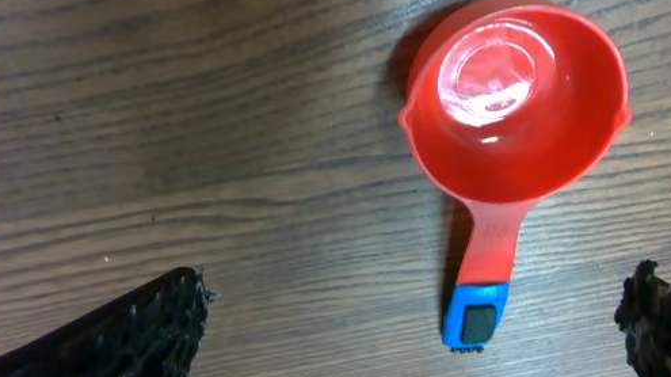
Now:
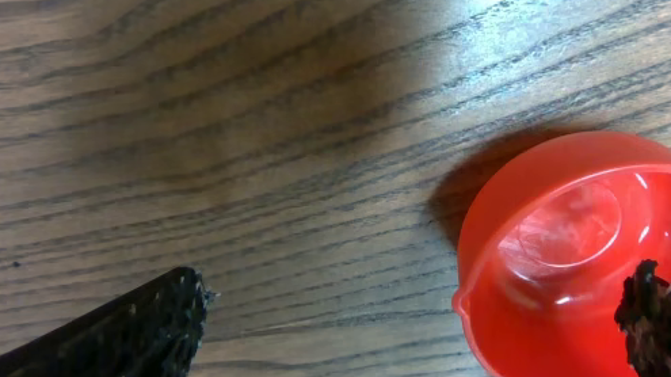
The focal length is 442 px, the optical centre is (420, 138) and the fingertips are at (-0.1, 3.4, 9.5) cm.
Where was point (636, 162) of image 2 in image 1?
[527, 4]
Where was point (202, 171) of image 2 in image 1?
[203, 37]
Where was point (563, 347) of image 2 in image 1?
[491, 172]
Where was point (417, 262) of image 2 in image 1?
[378, 114]
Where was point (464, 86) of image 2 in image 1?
out of view
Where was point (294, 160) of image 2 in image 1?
[277, 28]
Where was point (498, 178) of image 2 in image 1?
[434, 33]
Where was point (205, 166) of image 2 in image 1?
[205, 33]
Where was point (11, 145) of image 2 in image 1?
[46, 17]
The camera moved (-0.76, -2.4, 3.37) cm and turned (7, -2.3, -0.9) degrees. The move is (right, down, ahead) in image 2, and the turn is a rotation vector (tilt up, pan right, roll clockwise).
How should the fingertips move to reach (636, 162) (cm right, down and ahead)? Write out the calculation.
Match in image 1: (527, 4)
Lens distortion: small
With the camera's turn undone = (527, 4) rotated by (-7, 2.3, 0.9) degrees = (544, 62)
Disparity in y = 62 − 162 = -100 px
Pixels from centre = 62 − 138 = -76 px
Depth = (focal length × move down − pixels from centre × move ahead) / disparity = (442 × (-2.4) − (-76) × 3.37) / (-100) = (-1060.8 − (-256.12)) / (-100) = -804.68 / (-100) = 8.0 cm
Right of the camera = (x − centre x) × depth / focal length = (636 − 420) × 8.0 / 442 = 3.9 cm
Down from the camera = (y − centre y) × depth / focal length = (162 − 138) × 8.0 / 442 = 0.4 cm
From the fingertips = (right, down, depth) − fingertips = (3.9, 0.4, 8.0) − (-0.1, 3.4, 9.5) = (4.0, -3.0, -1.5) cm
Between the fingers? no
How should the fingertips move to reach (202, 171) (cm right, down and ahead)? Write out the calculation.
Match in image 1: (203, 37)
Lens distortion: small
With the camera's turn undone = (203, 37) rotated by (-7, 2.3, 0.9) degrees = (230, 91)
Disparity in y = 91 − 171 = -80 px
Pixels from centre = 91 − 138 = -47 px
Depth = (focal length × move down − pixels from centre × move ahead) / disparity = (442 × (-2.4) − (-47) × 3.37) / (-80) = (-1060.8 − (-158.39)) / (-80) = -902.41 / (-80) = 11.3 cm
Right of the camera = (x − centre x) × depth / focal length = (202 − 420) × 11.3 / 442 = -5.6 cm
Down from the camera = (y − centre y) × depth / focal length = (171 − 138) × 11.3 / 442 = 0.8 cm
From the fingertips = (right, down, depth) − fingertips = (-5.6, 0.8, 11.3) − (-0.1, 3.4, 9.5) = (-5.5, -2.6, 1.8) cm
Between the fingers? no
